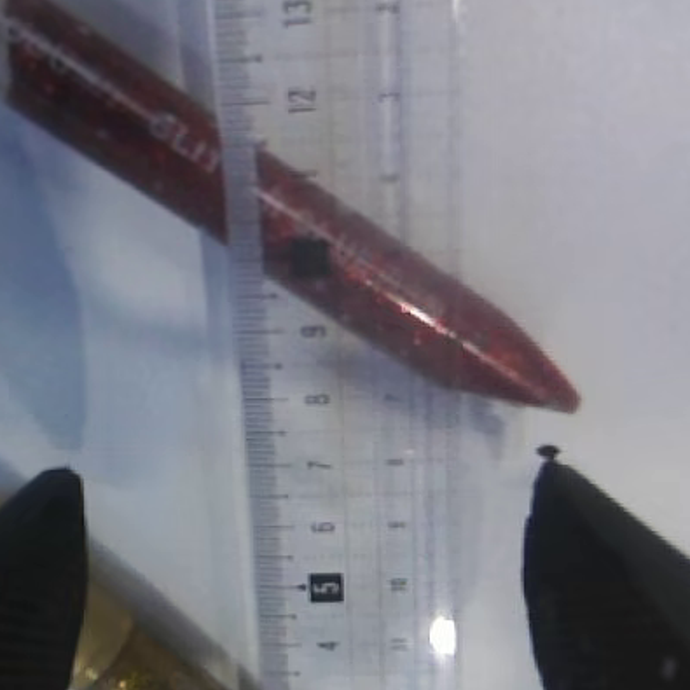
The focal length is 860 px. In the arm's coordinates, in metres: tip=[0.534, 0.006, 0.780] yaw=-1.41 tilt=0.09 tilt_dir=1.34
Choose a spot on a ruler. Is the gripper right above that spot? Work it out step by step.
Ruler: pixel (332, 2)
Spot straight below the gripper: (307, 503)
Offset right in the picture ≈ 0.002 m
Offset up in the picture ≈ 0.070 m
Picture right, in the arm's axes = (cos(yaw), sin(yaw)) = (cos(-1.41), sin(-1.41)) = (0.160, -0.987)
Picture up, in the arm's axes = (-sin(yaw), cos(yaw)) = (0.987, 0.160)
Move = offset right × picture right + offset up × picture up = 0.002 × (0.160, -0.987) + 0.070 × (0.987, 0.160) = (0.069, 0.009) m
Target = tip + move = (0.534, 0.006) + (0.069, 0.009) = (0.603, 0.015) m
Distance to move = √(0.069² + 0.009²) = 0.070 m
Lined up (within 0.02 m)? 0.070 ≥ 0.02, so no
